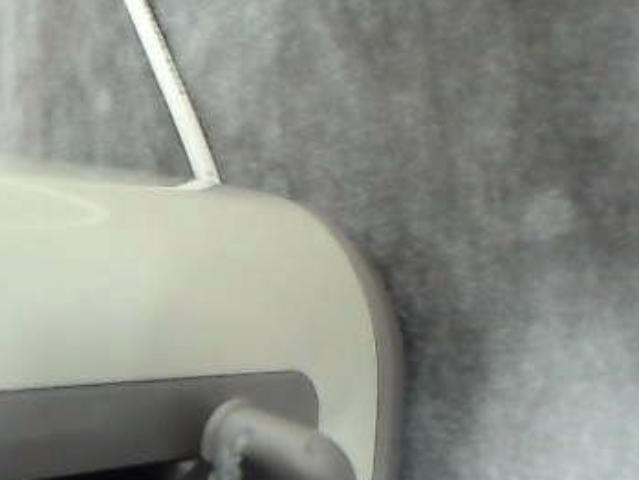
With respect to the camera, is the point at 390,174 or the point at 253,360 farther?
the point at 390,174

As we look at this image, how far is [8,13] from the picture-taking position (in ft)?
1.23

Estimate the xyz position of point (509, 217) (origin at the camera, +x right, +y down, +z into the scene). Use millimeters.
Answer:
(41, -5, 187)

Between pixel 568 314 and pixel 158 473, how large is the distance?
3.56 inches

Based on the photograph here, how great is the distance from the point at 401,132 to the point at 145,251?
0.09 m

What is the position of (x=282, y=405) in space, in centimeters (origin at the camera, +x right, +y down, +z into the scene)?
(-0.7, 3.2, 15.9)

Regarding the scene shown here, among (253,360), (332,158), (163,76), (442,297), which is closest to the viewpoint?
(253,360)

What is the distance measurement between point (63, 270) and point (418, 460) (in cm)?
10.7

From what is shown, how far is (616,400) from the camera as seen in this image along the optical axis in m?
0.17

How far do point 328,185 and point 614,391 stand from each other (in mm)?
92

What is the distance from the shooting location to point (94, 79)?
0.32m

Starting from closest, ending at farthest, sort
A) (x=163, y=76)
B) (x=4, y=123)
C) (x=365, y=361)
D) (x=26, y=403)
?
(x=26, y=403) < (x=365, y=361) < (x=163, y=76) < (x=4, y=123)

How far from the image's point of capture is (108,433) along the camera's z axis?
13.1 cm

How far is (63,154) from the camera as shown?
33.5 cm

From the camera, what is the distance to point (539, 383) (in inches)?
7.09

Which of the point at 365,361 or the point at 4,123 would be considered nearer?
the point at 365,361

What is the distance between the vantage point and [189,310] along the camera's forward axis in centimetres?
14.7

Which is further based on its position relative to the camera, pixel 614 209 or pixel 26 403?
pixel 614 209

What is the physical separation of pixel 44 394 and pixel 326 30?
140mm

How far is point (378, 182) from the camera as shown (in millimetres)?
214

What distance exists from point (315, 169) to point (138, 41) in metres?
0.10

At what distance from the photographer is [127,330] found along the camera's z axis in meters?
0.14

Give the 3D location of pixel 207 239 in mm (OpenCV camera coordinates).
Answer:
(-22, 0, 162)
